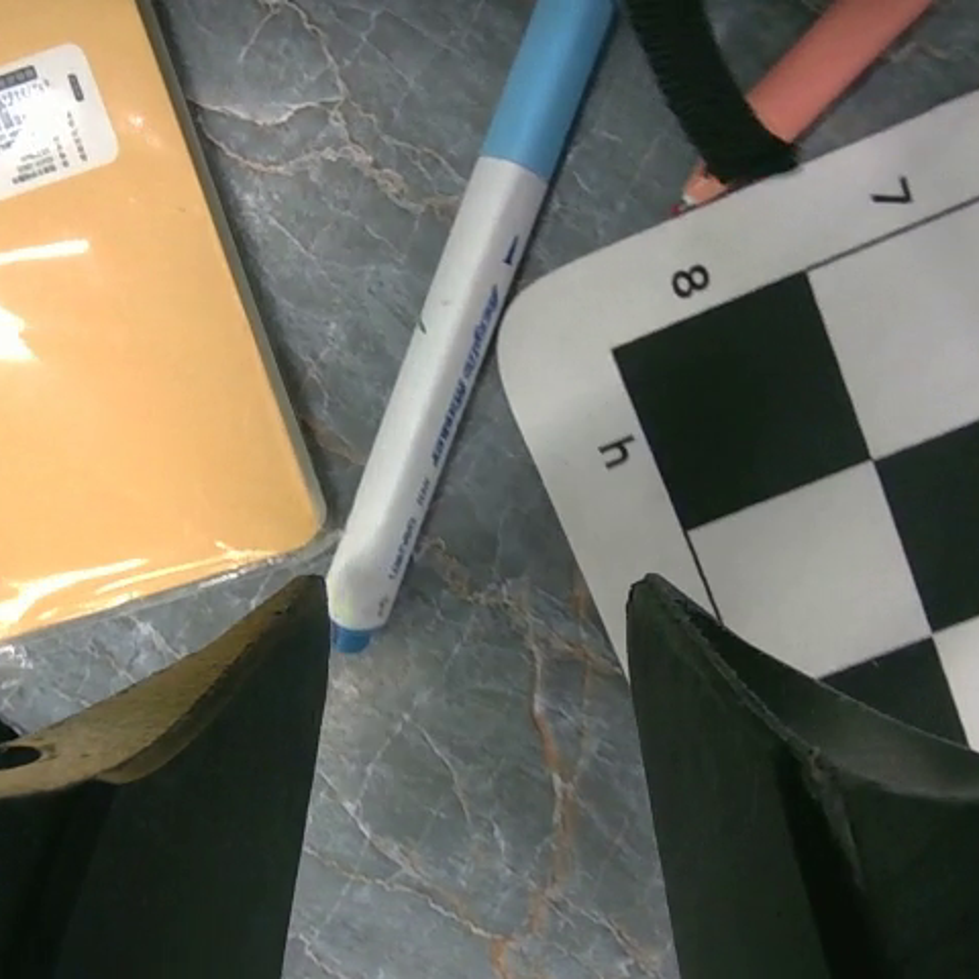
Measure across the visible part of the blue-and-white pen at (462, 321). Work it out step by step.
True size ~ 1.3 cm
Opposite edges: (422, 306), (494, 333)
Apparent size = sqrt((494 - 422)**2 + (333 - 306)**2) = 77 px
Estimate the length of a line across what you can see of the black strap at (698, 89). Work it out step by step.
True size ~ 1.2 cm
Opposite edges: (670, 107), (728, 71)
Apparent size = sqrt((728 - 670)**2 + (107 - 71)**2) = 68 px
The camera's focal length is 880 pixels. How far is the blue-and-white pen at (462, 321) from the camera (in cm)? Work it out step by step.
Depth = focal length * true size / apparent size = 880 * 1.3 / 77 = 14.9 cm
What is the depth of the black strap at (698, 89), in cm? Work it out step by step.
Depth = focal length * true size / apparent size = 880 * 1.2 / 68 = 15.5 cm
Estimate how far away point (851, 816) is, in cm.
5.9
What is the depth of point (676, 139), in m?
0.153
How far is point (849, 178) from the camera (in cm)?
15.3
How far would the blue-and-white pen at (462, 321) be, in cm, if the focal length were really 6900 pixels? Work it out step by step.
Depth = focal length * true size / apparent size = 6900 * 1.3 / 77 = 116.5 cm
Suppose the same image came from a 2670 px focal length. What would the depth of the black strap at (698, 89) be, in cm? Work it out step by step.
Depth = focal length * true size / apparent size = 2670 * 1.2 / 68 = 47.1 cm
